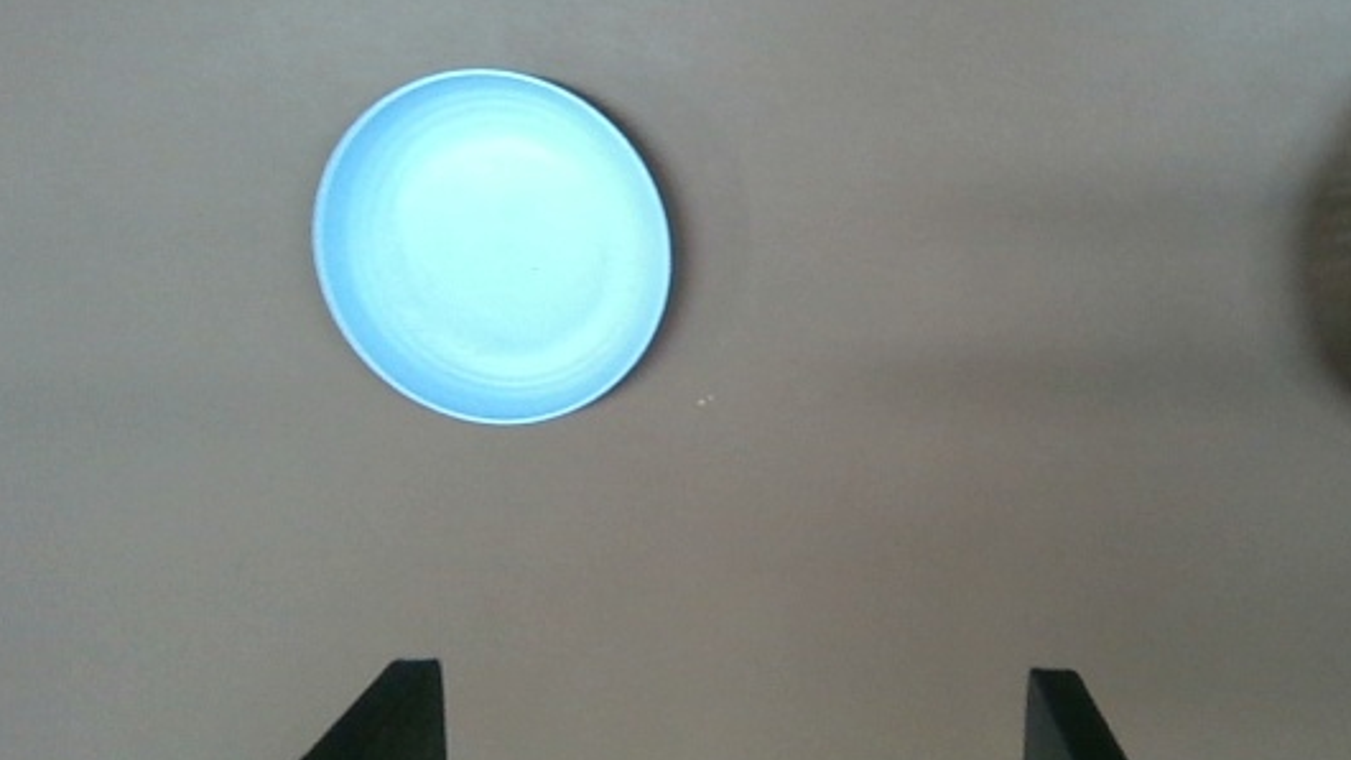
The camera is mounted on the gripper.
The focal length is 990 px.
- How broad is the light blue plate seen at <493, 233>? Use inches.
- About 7.8 inches
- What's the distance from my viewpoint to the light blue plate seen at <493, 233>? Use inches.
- About 22.1 inches
